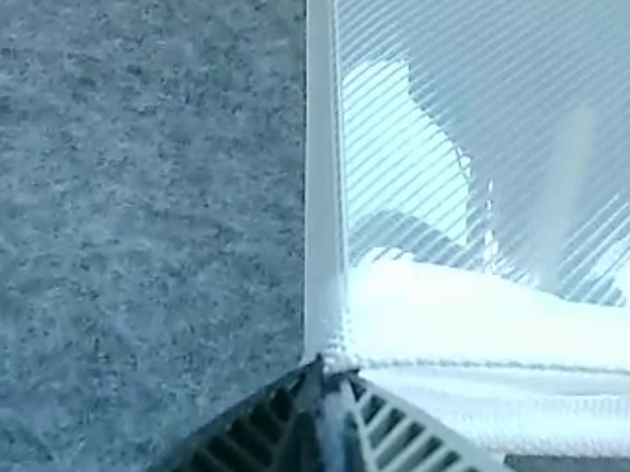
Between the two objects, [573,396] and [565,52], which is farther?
[565,52]

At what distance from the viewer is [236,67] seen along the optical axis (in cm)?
22.5

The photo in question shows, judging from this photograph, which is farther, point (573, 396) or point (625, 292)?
point (625, 292)

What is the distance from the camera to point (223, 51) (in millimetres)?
228

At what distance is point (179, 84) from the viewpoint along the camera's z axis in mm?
224

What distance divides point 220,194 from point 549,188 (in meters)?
0.080

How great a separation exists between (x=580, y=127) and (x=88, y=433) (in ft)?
0.430

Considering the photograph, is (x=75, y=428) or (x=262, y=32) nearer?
(x=75, y=428)

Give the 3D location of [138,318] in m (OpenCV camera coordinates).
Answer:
(-0.041, 0.019, 0.198)

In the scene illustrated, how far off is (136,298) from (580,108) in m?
0.113

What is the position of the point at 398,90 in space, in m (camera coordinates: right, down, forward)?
(0.019, -0.034, 0.193)

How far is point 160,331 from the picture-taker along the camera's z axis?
19.7 centimetres

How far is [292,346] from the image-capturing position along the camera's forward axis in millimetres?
194

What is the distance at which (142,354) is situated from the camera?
0.638 feet

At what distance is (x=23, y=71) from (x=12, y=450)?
0.100m

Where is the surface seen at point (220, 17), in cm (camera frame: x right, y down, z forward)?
(-2.6, -5.9, 23.2)

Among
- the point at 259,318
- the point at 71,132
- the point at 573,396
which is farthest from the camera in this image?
the point at 71,132

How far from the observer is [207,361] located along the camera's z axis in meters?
0.193

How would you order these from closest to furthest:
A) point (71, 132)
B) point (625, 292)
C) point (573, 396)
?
point (573, 396), point (625, 292), point (71, 132)

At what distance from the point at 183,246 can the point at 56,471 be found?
0.191 ft

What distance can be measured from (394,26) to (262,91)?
1.58 inches

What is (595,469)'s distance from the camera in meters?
0.180

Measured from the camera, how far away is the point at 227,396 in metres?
0.189
